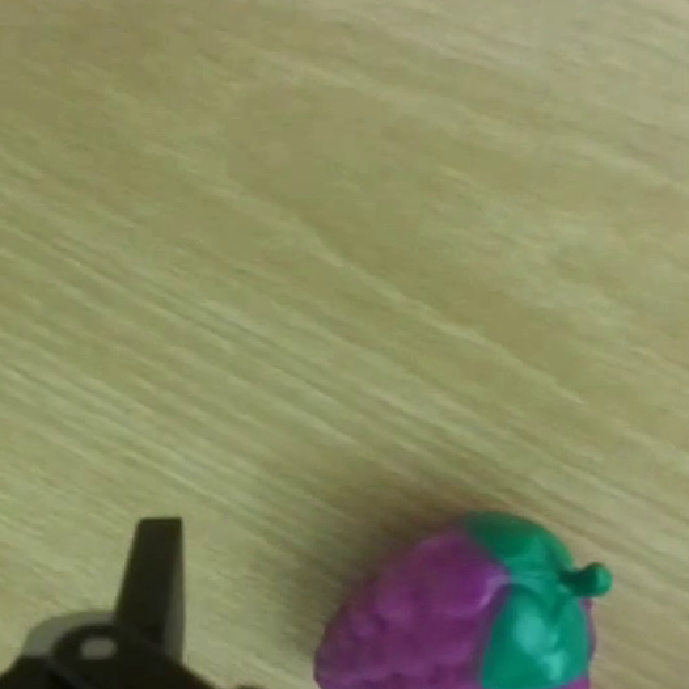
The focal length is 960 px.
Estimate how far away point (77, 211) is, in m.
0.244
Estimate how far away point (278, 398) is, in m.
0.244
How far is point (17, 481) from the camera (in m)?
0.276
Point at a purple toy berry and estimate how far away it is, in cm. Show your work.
Location: (460, 641)
Endpoints: (350, 600), (594, 646)
Span in pixels = √((594 - 350)² + (646 - 600)²) = 248 px
True span ≈ 5.5 cm
Distance from the camera = focal length · true span / span in pixels = 960 · 5.5 / 248 = 21.3 cm
